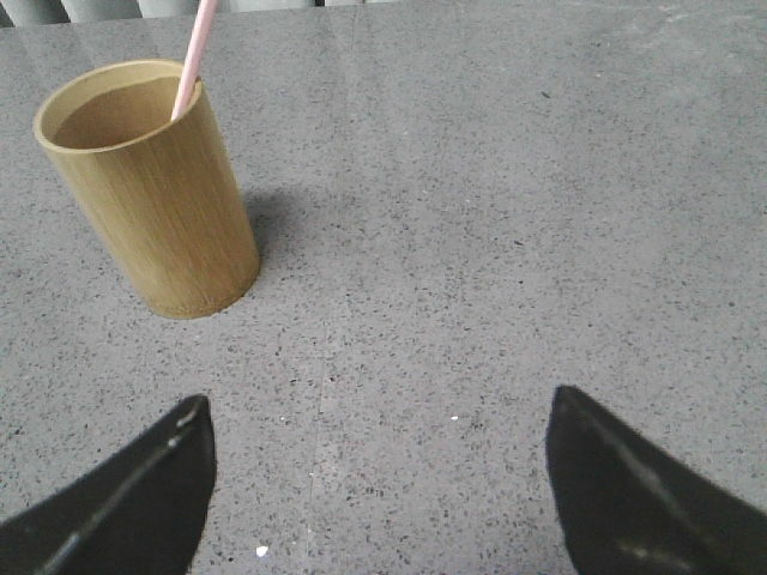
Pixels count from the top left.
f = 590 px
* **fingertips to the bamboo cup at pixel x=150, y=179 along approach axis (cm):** 17.8
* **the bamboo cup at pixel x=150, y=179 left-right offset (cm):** 11.2 left
